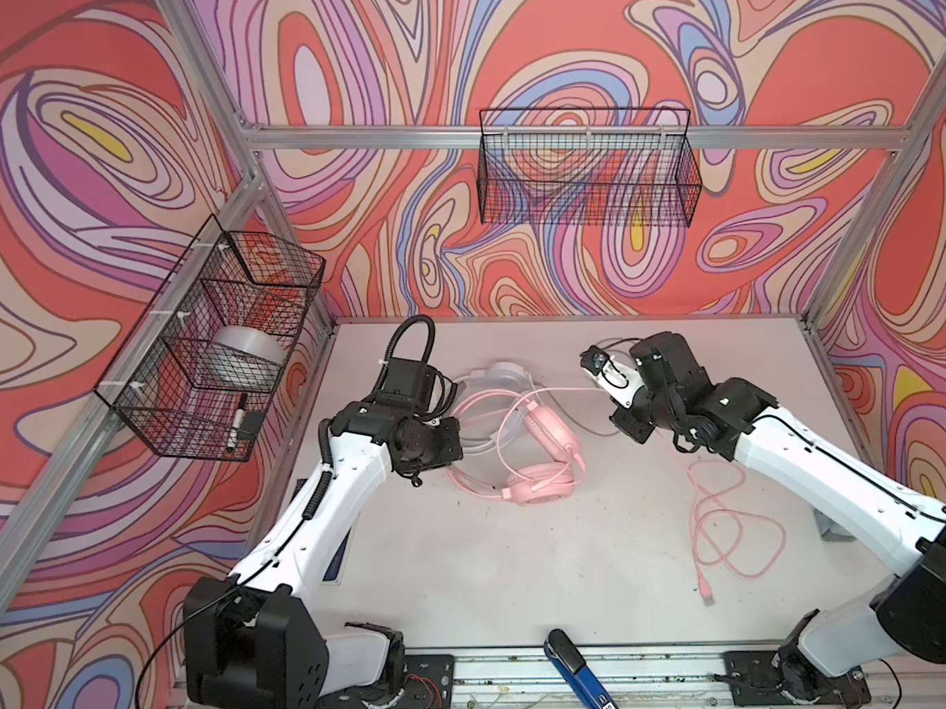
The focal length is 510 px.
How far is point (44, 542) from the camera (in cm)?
52.7
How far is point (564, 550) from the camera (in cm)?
87.7
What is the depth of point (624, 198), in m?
1.054
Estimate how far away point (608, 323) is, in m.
1.265
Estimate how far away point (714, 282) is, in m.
1.212
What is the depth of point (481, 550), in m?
0.882
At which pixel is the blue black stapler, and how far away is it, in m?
(600, 702), 0.693 m
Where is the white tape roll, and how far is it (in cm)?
(234, 355), 71.1 cm
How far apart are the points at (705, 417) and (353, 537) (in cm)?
65.3
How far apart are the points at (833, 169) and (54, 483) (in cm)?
130.8
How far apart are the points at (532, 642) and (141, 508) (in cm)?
58.8
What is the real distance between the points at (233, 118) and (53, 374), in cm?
53.0
